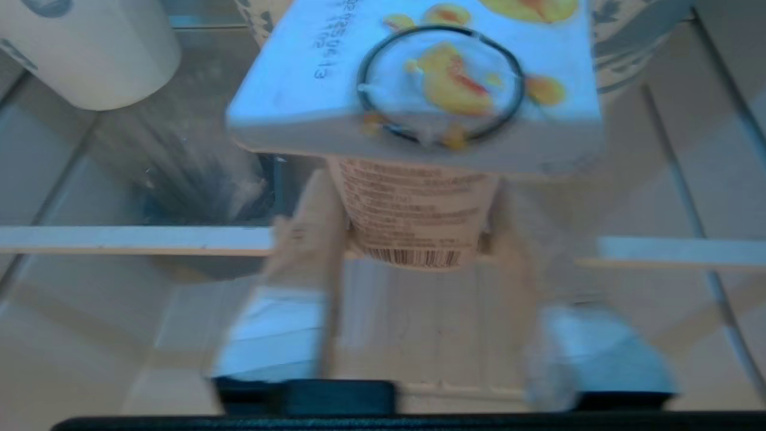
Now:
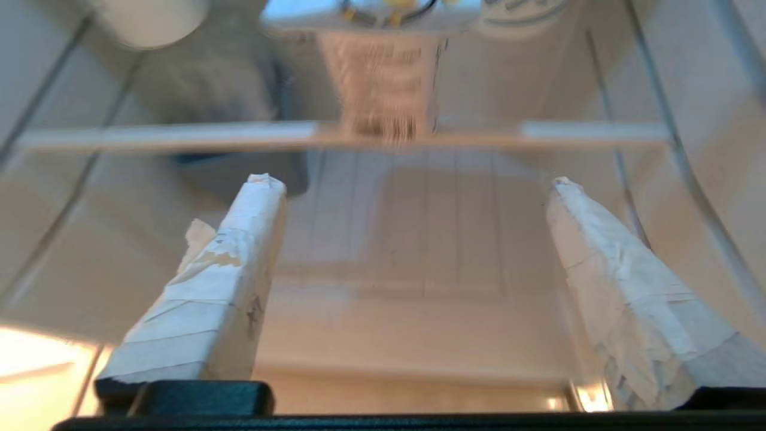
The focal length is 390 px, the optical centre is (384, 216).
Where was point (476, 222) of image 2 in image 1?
[494, 291]
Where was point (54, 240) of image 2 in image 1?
out of view
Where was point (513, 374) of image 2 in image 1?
out of view
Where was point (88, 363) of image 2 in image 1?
out of view
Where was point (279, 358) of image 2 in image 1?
out of view
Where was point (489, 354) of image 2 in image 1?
out of view
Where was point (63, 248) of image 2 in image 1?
out of view
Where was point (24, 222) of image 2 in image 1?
out of view
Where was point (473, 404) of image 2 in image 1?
out of view
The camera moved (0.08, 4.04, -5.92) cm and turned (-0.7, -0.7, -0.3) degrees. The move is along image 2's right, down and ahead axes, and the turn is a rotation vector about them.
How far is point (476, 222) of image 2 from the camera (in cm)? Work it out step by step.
Match in image 1: (494, 291)
Lens distortion: small
Corrected for the turn = (494, 291) rotated by (0.7, 0.7, 0.3) degrees = (499, 287)
Shift in y = 287 - 222 = 65 px
Pixels from centre = 287 - 216 = 71 px
Depth = (focal length × move down - pixels from centre × move ahead) / shift = (390 × 4.04 - 71 × (-5.92)) / 65 = (1575.6 - (-420.32)) / 65 = 1995.92 / 65 = 30.7 cm
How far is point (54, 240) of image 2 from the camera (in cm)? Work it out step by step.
Match in image 1: out of view, so can't triangulate
Depth ≈ 21.4 cm
